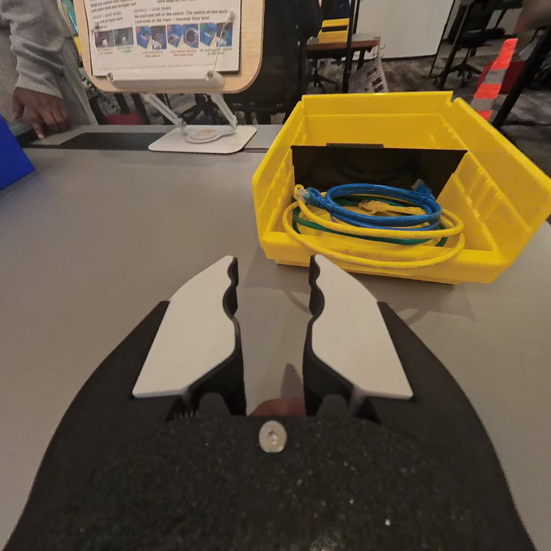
Input: Between the grey table near column 118, row 238 and the yellow bin near column 509, row 214, what's the distance?
Output: about 42.1 centimeters
Input: Please tell me whether the spot at pixel column 502, row 424 or the yellow bin near column 509, row 214 is farther from the camera.
Output: the yellow bin near column 509, row 214
Input: Is the distance from the camera to the spot at pixel column 381, row 391 greater than the distance to the grey table near column 118, row 238? Answer yes or no.
Output: no
